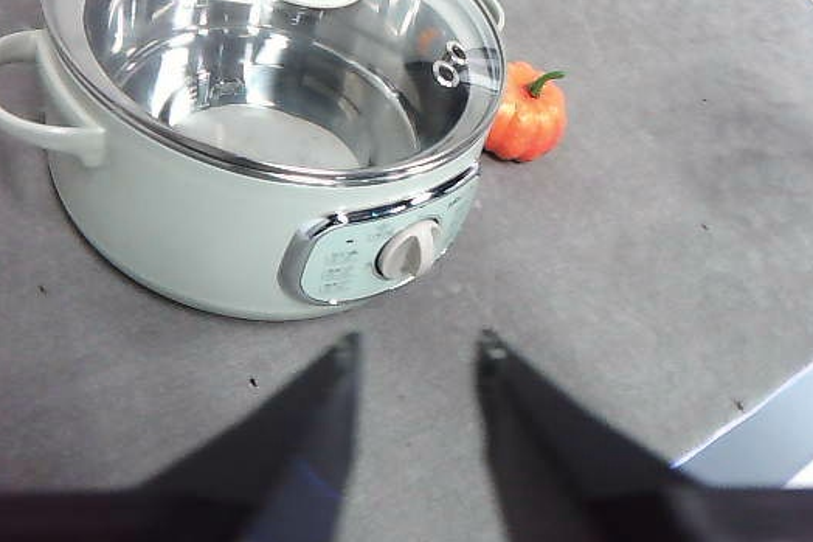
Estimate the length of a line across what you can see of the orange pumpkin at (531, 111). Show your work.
True span ≈ 6.9 cm
Opposite edges: (518, 160), (543, 73)
Span in pixels = √((543 − 518)² + (160 − 73)²) = 91 px
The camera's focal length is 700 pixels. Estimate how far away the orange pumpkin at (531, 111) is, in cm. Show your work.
Distance from the camera = focal length × true span ÷ span in pixels = 700 × 6.9 ÷ 91 = 53.1 cm
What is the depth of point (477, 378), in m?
0.428
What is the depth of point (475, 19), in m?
0.438
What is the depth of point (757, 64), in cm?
78.6
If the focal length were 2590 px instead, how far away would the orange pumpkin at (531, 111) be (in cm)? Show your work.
Distance from the camera = focal length × true span ÷ span in pixels = 2590 × 6.9 ÷ 91 = 196.4 cm
